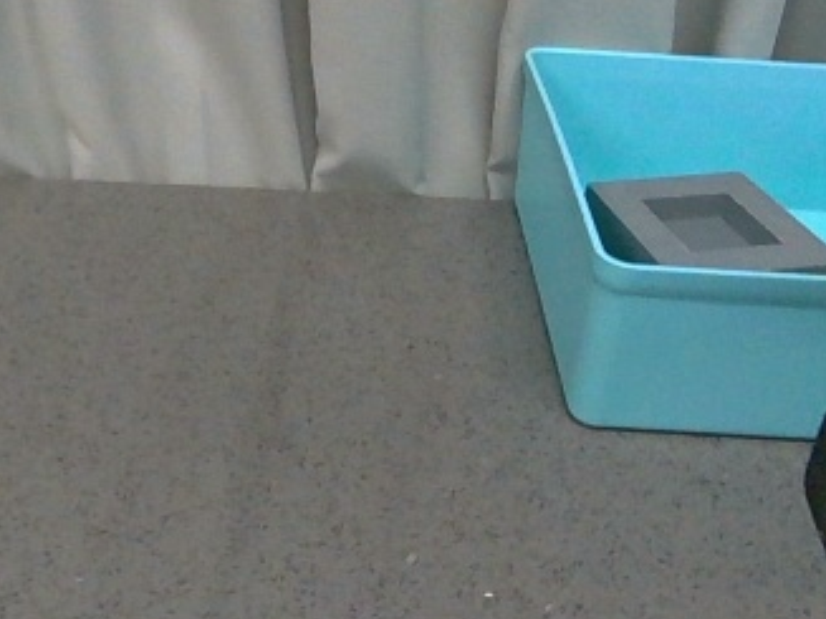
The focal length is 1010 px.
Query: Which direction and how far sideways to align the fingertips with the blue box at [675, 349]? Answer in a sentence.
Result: The side-to-side move that centers the gripper on the blue box at [675, 349] is 17.0 cm right.
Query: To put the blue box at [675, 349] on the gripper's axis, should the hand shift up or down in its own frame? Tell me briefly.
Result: Go down.
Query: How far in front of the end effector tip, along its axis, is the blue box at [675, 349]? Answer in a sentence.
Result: Projected onto the approach axis, the distance from the fingertips to the blue box at [675, 349] comes to 29.6 cm.
